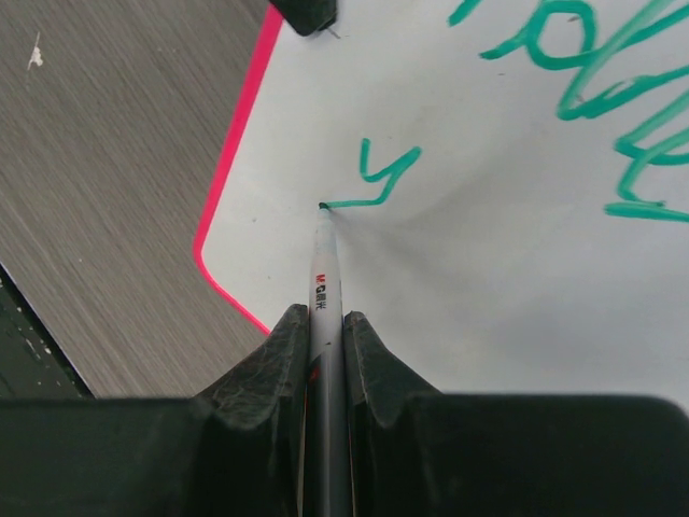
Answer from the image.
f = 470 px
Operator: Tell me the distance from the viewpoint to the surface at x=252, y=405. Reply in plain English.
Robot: The surface at x=252, y=405 appears at a camera distance of 2.9 in.
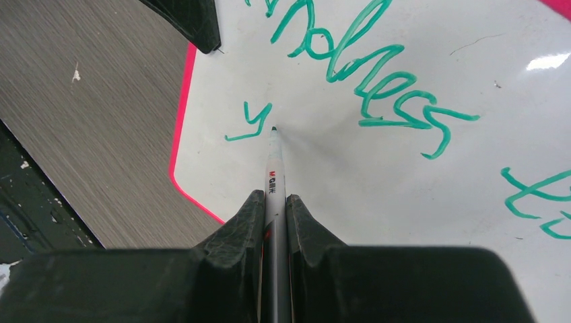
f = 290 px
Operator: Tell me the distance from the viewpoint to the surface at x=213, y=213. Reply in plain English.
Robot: The surface at x=213, y=213 appears at a camera distance of 11.7 in.
